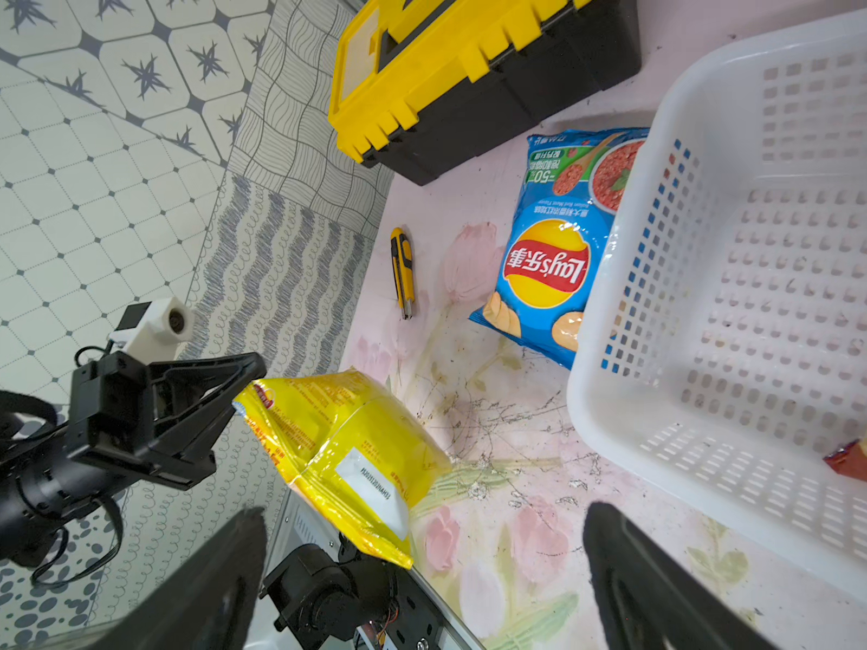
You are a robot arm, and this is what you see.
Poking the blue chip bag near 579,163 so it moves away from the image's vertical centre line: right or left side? left
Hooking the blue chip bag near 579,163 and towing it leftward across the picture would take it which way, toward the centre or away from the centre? toward the centre
